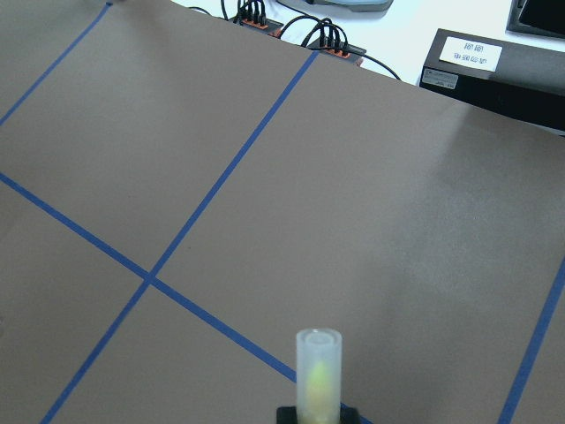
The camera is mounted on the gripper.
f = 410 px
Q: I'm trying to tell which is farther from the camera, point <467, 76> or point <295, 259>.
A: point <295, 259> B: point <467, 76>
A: B: point <467, 76>
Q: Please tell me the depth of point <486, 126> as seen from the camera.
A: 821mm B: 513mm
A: B: 513mm
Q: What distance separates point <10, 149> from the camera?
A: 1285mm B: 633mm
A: B: 633mm
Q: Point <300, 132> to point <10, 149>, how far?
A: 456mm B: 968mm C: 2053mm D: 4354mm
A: A: 456mm
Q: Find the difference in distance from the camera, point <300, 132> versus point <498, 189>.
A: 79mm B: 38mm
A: A: 79mm
